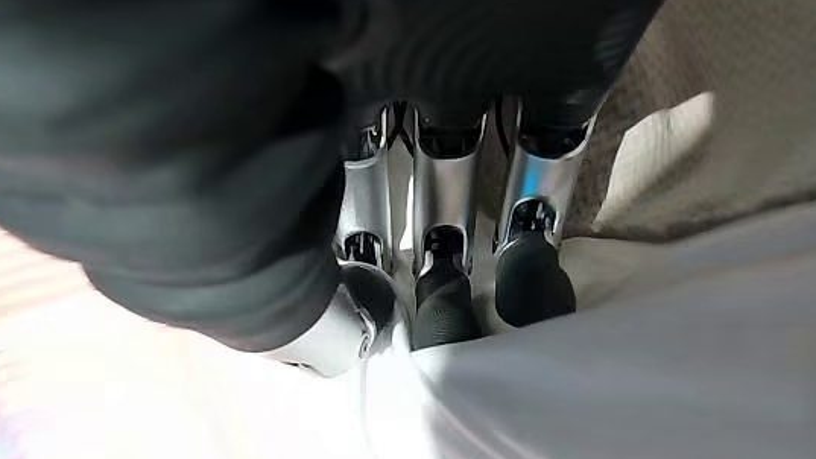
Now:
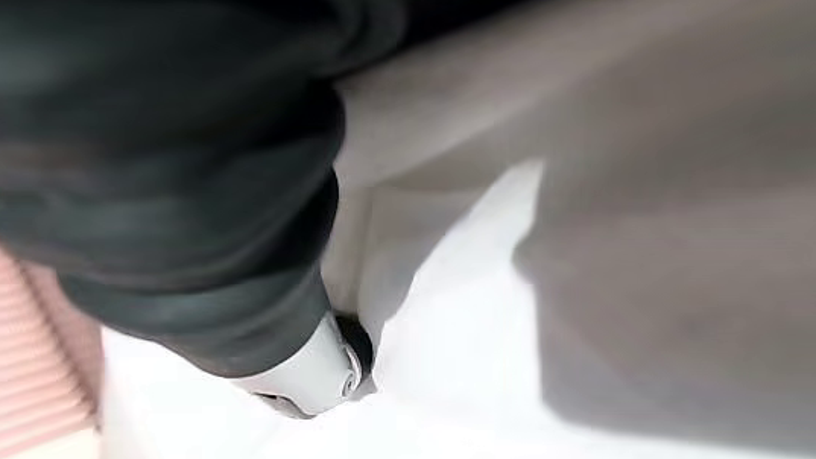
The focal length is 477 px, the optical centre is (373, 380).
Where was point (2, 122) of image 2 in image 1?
on the gripper
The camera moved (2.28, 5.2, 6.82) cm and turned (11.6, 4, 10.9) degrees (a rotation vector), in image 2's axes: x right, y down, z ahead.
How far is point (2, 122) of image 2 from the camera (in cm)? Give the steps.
Match in image 1: it moves with the camera, so can't triangulate
Depth by eye ≈ 5.3 cm
